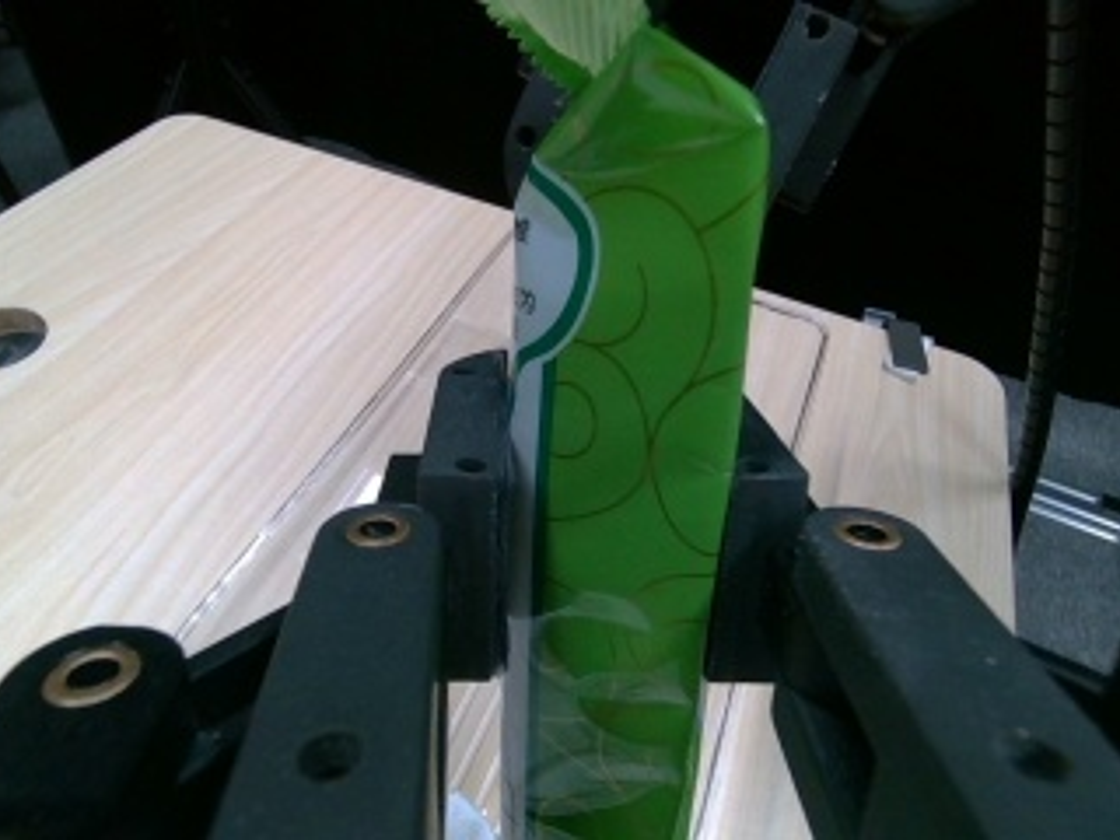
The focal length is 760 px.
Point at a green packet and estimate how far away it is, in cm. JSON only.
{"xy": [638, 211], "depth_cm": 7.0}
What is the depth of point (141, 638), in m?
0.064
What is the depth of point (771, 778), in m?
0.287
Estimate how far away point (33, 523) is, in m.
0.325
